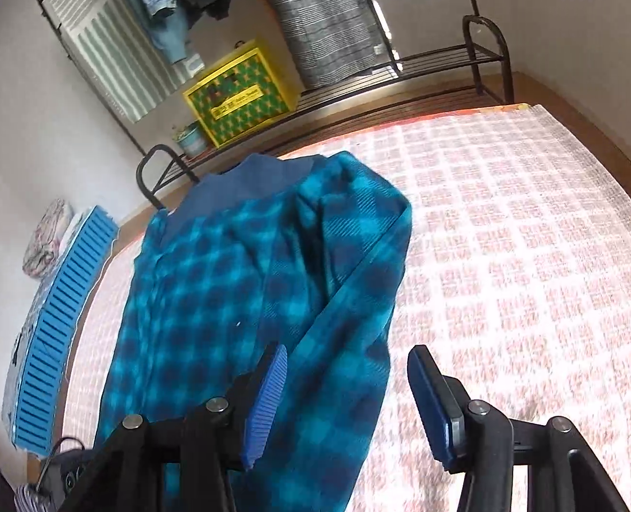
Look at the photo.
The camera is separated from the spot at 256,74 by 77.3cm.
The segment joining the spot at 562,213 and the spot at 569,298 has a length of 10.9cm.
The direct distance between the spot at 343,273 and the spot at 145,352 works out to 29.4cm.
